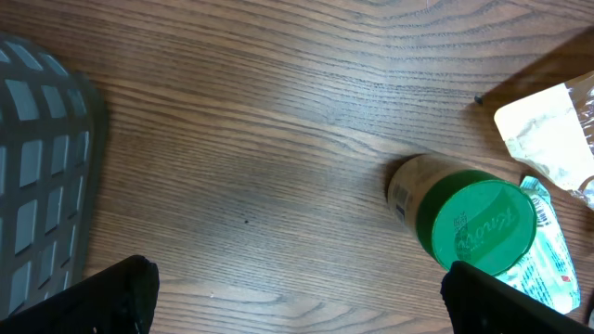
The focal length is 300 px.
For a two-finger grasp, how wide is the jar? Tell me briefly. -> In reality, the jar is 61 millimeters wide.
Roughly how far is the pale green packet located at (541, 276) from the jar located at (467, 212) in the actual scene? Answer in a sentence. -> The straight-line distance between the pale green packet located at (541, 276) and the jar located at (467, 212) is 142 millimeters.
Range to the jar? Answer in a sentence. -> The range from the camera to the jar is 179 millimeters.
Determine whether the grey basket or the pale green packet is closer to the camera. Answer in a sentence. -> Between the grey basket and the pale green packet, the one more in the foreground is the grey basket.
